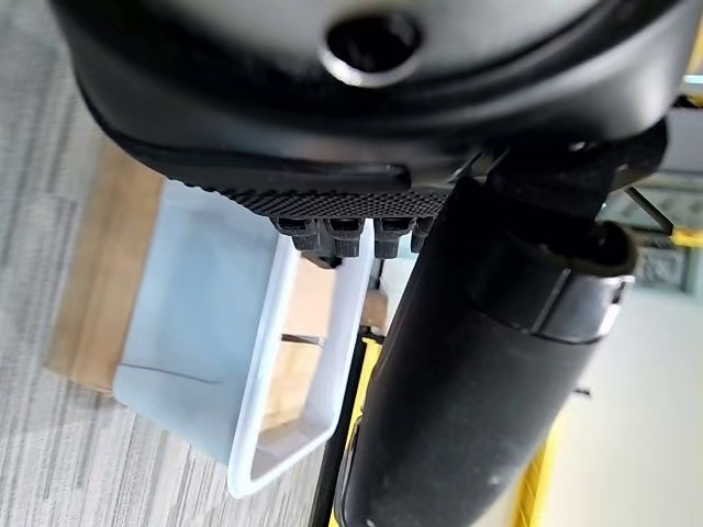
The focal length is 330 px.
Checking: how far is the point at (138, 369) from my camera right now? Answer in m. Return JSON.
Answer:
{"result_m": 0.530}
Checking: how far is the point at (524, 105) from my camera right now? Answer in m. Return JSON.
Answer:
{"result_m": 0.045}
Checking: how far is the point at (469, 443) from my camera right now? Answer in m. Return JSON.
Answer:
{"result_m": 0.066}
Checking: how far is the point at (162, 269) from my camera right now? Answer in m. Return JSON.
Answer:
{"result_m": 0.542}
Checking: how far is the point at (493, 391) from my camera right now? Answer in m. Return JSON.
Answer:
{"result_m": 0.060}
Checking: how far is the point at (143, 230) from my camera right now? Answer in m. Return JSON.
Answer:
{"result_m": 0.566}
